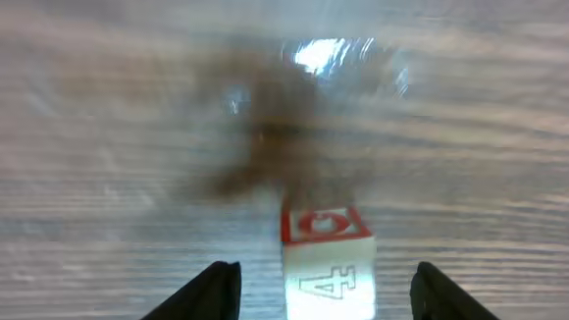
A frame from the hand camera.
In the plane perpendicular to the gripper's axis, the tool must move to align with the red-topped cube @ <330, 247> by 0.6 cm right and 0.7 cm up.
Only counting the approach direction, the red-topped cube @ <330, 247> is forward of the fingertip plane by 0.6 cm.
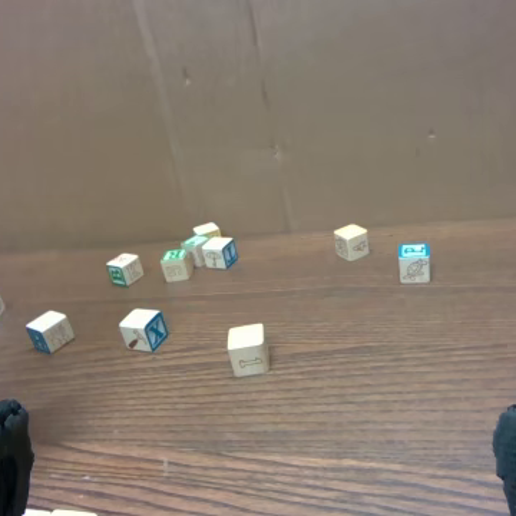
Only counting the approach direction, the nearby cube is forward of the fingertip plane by 24.9 cm.
